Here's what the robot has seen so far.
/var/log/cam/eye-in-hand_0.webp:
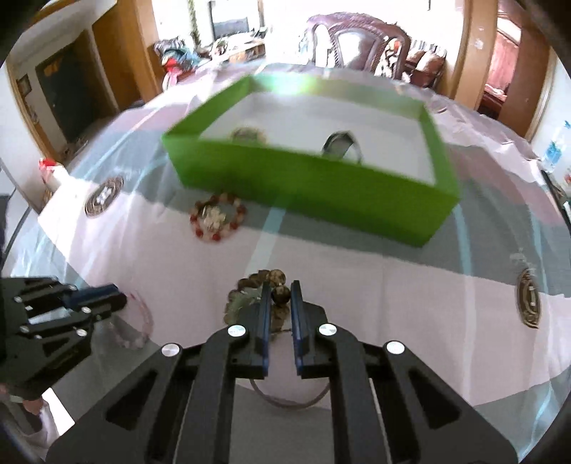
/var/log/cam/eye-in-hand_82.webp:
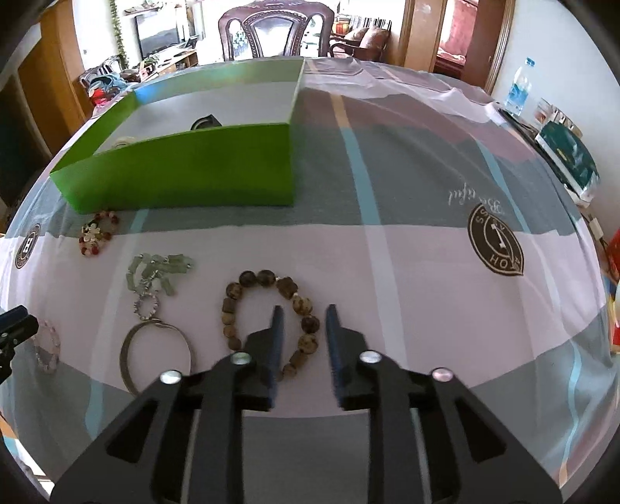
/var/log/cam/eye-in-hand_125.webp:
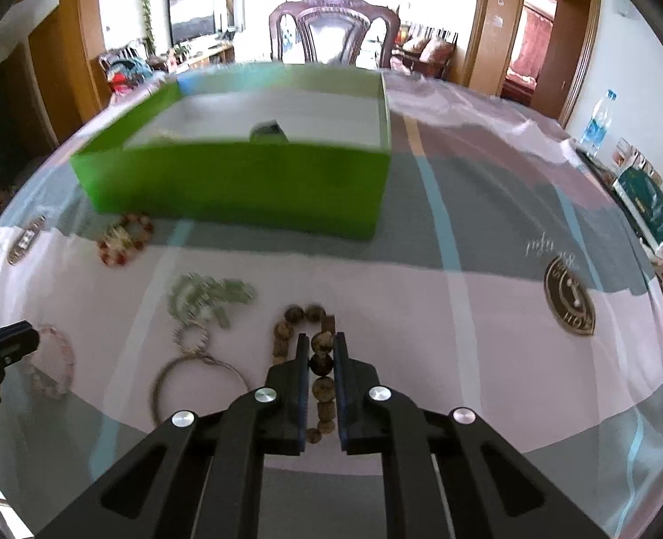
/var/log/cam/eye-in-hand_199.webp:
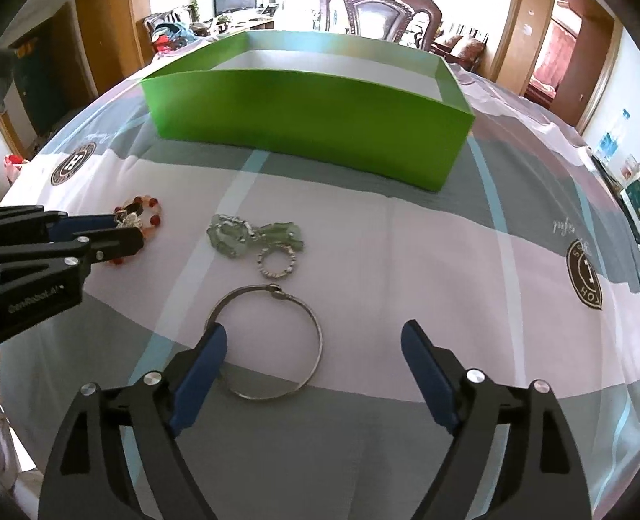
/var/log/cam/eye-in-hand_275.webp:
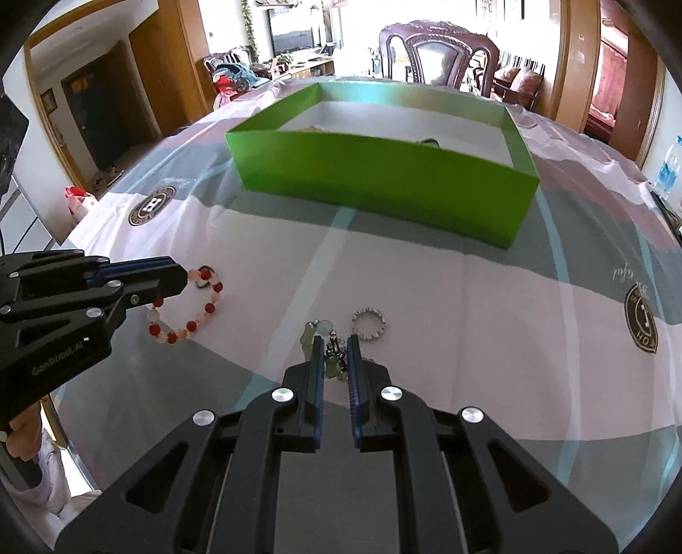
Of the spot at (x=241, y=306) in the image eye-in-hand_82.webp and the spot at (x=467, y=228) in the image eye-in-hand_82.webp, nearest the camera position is the spot at (x=241, y=306) in the image eye-in-hand_82.webp.
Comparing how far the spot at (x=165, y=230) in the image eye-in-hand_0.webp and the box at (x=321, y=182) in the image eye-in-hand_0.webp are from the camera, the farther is the spot at (x=165, y=230) in the image eye-in-hand_0.webp.
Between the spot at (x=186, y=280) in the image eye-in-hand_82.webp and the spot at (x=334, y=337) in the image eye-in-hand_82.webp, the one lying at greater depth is the spot at (x=186, y=280) in the image eye-in-hand_82.webp.
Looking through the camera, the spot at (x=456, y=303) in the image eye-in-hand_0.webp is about 0.15 meters away.
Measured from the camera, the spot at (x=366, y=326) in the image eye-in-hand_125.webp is 0.16 meters away.
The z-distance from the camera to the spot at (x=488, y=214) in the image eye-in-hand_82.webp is 0.18 meters.
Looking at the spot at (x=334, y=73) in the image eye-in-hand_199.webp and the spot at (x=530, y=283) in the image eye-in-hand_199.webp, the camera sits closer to the spot at (x=530, y=283) in the image eye-in-hand_199.webp.
